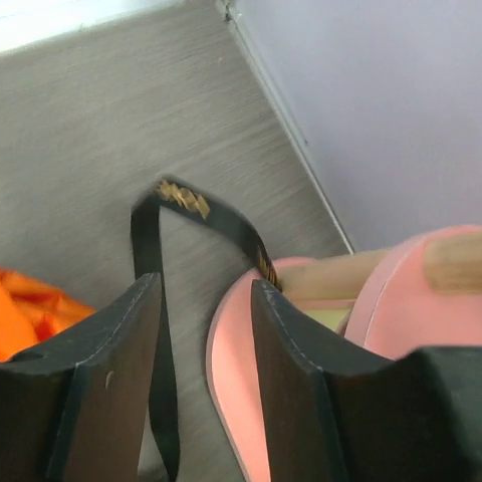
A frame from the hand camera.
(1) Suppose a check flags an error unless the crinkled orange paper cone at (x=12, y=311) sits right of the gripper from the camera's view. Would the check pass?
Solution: no
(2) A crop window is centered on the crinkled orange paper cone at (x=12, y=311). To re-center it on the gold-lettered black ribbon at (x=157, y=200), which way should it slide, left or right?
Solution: right
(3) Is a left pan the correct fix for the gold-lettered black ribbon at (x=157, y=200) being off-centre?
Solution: yes
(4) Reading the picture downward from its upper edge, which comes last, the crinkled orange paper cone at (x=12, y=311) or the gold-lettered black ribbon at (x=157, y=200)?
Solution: the crinkled orange paper cone
